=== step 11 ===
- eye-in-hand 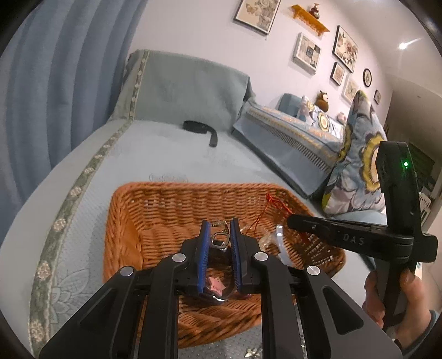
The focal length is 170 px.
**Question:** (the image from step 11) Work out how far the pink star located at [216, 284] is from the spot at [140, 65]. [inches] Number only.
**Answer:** 42.4

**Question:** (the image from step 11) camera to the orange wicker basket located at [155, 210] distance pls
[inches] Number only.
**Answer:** 8.7

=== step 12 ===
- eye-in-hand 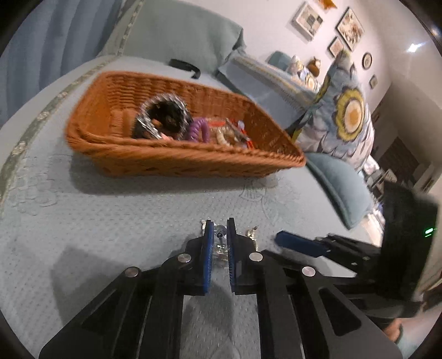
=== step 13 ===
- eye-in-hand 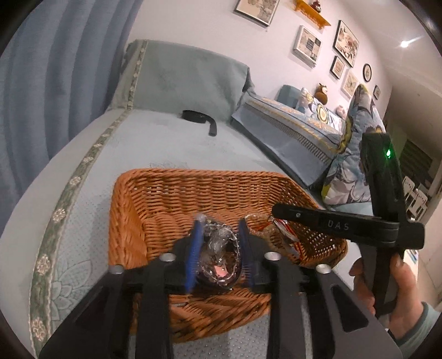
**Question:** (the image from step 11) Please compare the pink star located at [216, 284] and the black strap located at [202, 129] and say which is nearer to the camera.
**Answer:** pink star

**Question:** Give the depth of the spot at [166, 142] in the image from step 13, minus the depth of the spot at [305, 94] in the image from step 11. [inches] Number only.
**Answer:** -32.4

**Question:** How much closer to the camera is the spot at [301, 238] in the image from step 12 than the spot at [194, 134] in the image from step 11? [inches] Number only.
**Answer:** 24.2

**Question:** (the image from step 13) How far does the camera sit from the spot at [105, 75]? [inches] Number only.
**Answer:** 23.8

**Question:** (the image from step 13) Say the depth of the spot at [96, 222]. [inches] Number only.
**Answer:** 7.1

